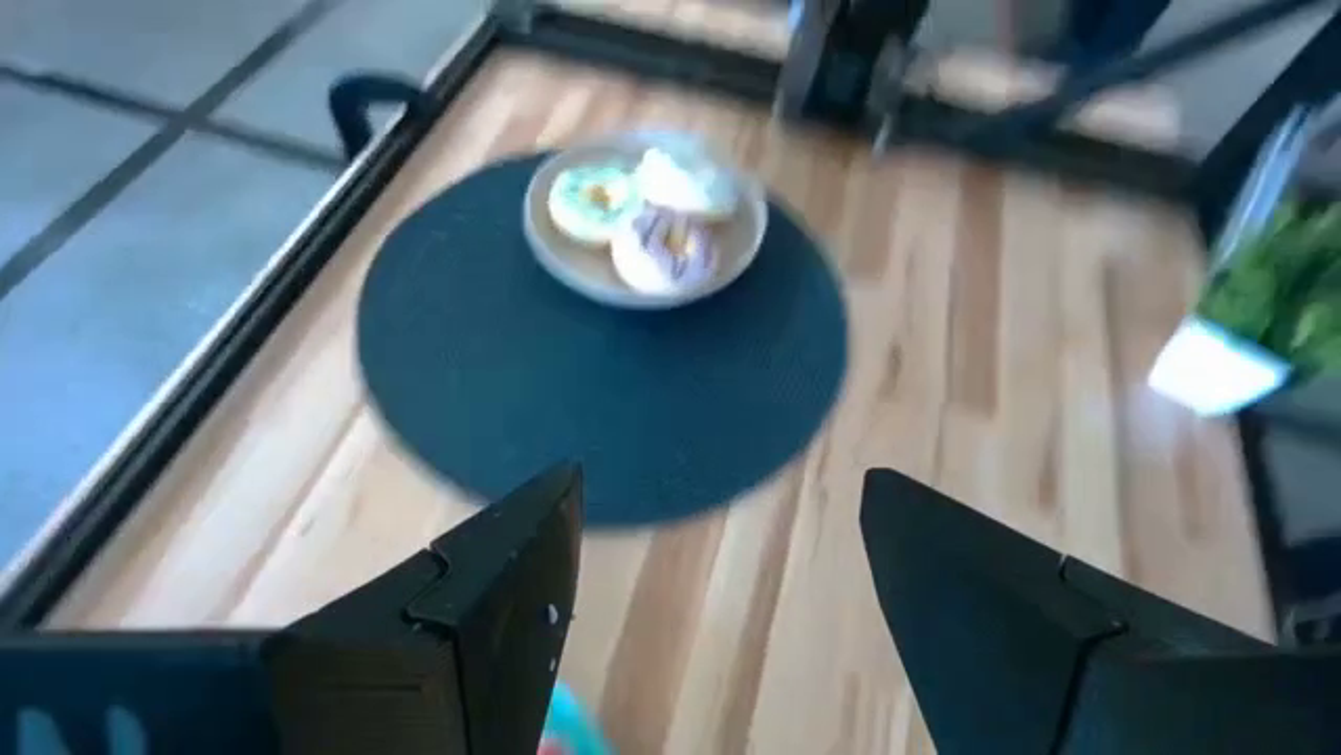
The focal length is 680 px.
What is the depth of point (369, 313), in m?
0.52
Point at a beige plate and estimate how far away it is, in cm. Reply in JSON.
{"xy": [579, 263], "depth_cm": 53.8}
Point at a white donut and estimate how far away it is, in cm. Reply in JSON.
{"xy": [594, 191], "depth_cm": 56.5}
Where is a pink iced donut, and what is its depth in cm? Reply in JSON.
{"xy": [663, 250], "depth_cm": 51.7}
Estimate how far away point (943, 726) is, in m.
0.08
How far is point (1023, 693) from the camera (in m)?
0.07
